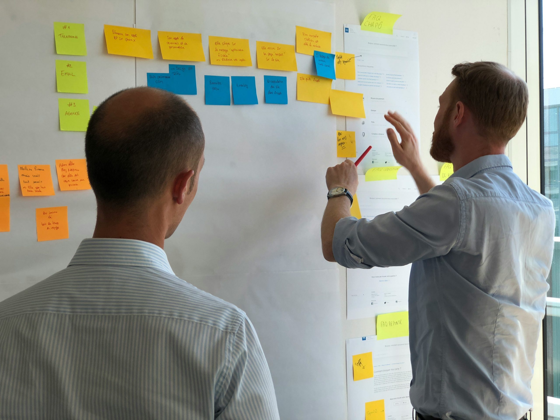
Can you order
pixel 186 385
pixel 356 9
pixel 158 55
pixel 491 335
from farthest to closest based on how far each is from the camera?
pixel 356 9 → pixel 158 55 → pixel 491 335 → pixel 186 385

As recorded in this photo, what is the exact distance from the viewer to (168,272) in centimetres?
72

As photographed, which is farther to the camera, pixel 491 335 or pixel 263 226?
pixel 263 226

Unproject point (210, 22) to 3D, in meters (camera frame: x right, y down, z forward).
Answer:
(-0.22, -0.59, 1.31)

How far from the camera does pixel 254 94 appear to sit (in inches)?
53.8

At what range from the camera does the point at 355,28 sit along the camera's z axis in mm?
1517

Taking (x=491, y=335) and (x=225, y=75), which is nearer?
(x=491, y=335)

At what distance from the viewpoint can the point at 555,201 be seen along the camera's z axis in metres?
1.90

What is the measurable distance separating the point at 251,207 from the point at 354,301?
530 mm

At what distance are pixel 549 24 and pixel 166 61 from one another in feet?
5.61

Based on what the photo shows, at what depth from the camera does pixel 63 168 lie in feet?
3.84

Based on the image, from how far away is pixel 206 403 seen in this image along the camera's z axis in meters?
0.61

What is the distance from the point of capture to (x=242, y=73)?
136 cm

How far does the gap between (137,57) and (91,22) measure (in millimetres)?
149

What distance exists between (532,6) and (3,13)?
79.6 inches

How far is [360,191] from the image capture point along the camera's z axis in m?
1.54

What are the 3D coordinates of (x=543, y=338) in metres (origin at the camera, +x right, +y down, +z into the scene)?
(1.19, 0.58, 1.87)

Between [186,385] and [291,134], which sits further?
[291,134]

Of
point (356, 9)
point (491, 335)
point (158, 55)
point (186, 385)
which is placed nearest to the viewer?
point (186, 385)

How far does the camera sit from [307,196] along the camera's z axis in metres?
1.44

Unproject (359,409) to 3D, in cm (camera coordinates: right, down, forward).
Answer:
(29, 73, 152)

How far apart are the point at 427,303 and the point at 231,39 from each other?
100cm

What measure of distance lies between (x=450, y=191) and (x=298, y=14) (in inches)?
32.4
